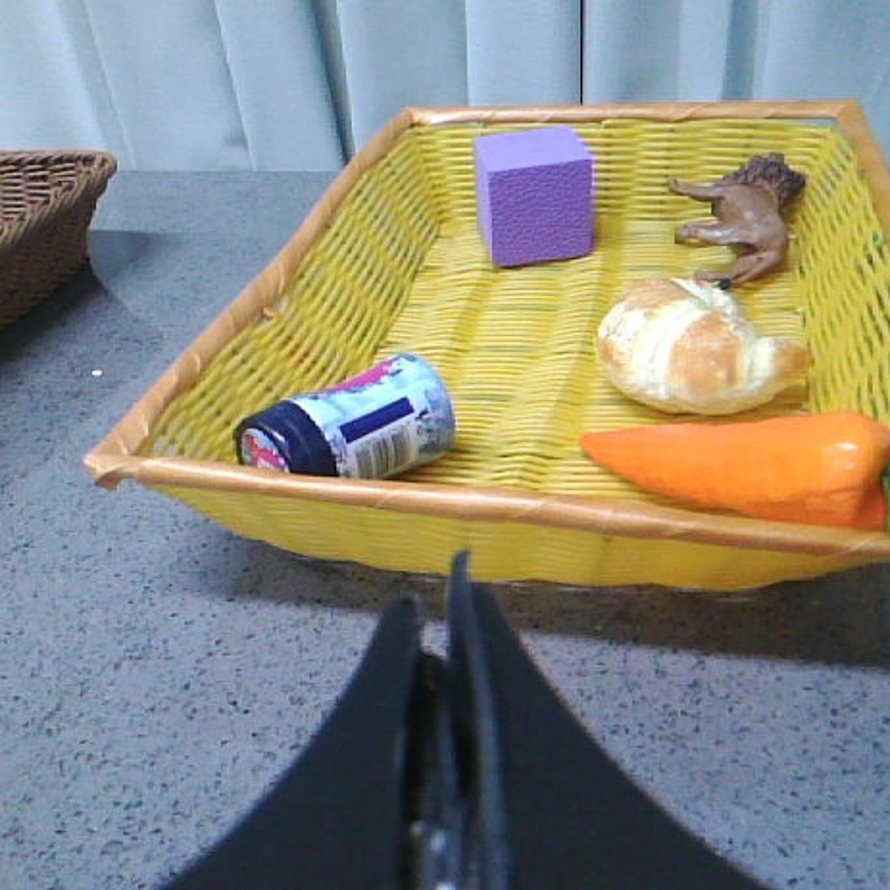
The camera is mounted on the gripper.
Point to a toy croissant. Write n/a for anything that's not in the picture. (698, 345)
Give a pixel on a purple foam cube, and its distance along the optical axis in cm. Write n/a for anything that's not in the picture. (531, 195), 53.8 centimetres
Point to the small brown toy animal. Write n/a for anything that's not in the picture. (741, 214)
